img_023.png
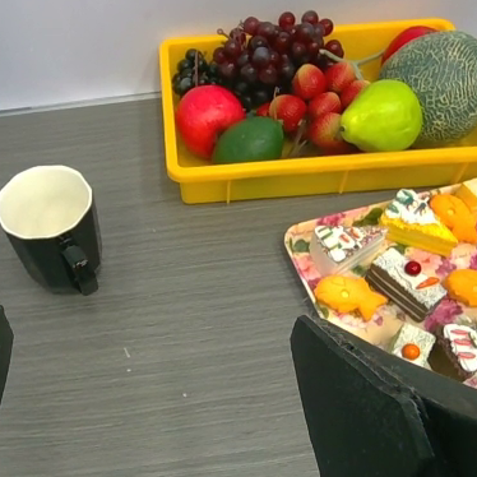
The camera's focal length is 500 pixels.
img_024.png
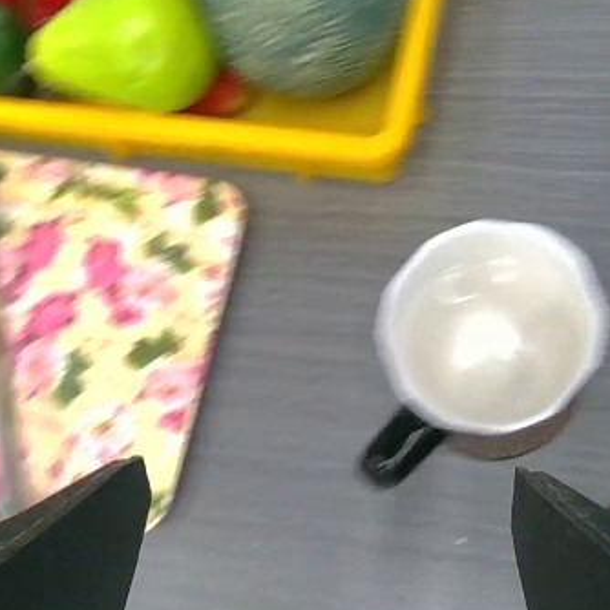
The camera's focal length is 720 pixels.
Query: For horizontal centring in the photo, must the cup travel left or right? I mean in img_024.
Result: left
